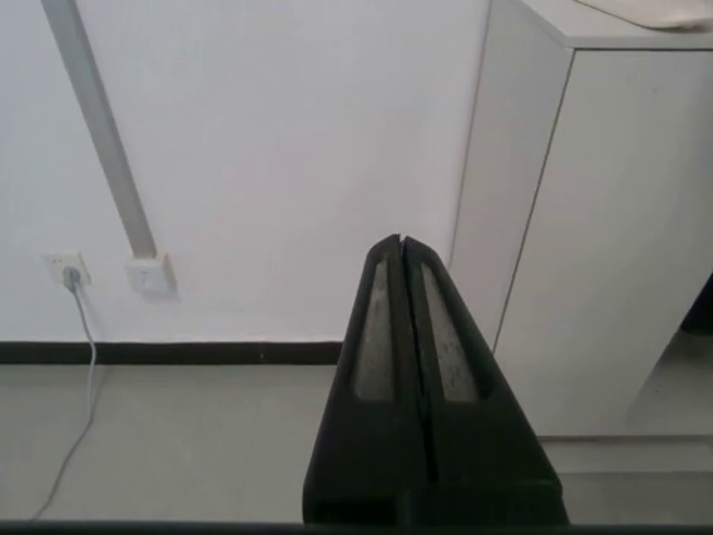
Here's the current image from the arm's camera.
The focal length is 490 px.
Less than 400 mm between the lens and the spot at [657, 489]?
No
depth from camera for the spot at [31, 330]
About 974 mm
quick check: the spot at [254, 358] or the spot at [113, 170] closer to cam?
The spot at [113, 170]
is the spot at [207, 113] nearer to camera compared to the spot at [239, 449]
Yes
